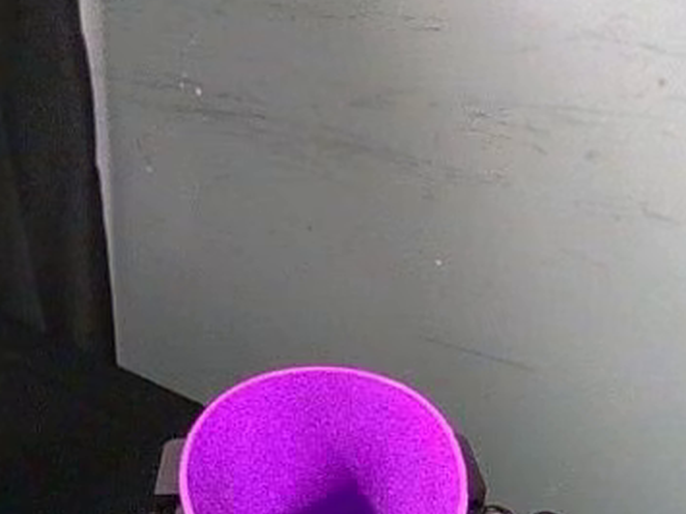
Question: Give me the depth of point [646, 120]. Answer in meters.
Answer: Roughly 0.653m.

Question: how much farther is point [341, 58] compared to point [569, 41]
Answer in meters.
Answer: Roughly 0.112m.

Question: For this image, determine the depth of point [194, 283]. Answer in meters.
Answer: Roughly 0.979m.

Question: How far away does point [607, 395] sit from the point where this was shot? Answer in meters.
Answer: Roughly 0.751m.

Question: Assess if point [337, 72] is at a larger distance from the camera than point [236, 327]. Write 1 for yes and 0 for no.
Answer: 0

